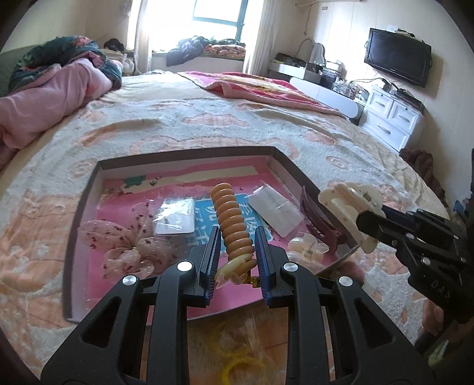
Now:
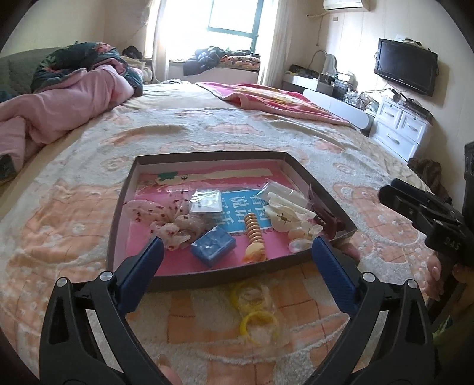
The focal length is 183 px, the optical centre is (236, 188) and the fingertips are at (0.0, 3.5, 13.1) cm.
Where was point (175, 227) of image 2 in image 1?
[134, 257]
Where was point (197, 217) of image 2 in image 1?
[162, 240]
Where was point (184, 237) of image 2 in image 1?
[146, 269]
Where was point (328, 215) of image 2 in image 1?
[326, 226]
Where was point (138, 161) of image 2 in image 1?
[101, 166]
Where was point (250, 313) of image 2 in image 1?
[233, 362]
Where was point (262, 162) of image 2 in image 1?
[246, 159]
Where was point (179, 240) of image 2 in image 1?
[141, 274]
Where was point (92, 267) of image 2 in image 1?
[57, 299]
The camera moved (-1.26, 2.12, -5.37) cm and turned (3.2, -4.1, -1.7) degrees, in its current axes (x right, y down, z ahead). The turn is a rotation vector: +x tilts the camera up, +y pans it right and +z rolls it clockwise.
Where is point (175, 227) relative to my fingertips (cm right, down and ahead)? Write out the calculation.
In image 1: (134, 257)
Lens distortion: too large to triangulate
Depth ≈ 18.5 cm
Right of the camera ≈ -6.5 cm
Down from the camera ≈ 4.2 cm
Offset = (right, down, depth) - fingertips = (-6.5, 4.2, 18.5) - (0.0, 3.5, 13.1) = (-6.5, 0.7, 5.4) cm
Between the fingers? no
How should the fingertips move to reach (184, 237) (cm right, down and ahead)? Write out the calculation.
In image 1: (146, 269)
Lens distortion: too large to triangulate
Depth ≈ 17.7 cm
Right of the camera ≈ -5.3 cm
Down from the camera ≈ 5.0 cm
Offset = (right, down, depth) - fingertips = (-5.3, 5.0, 17.7) - (0.0, 3.5, 13.1) = (-5.3, 1.5, 4.6) cm
Between the fingers? no
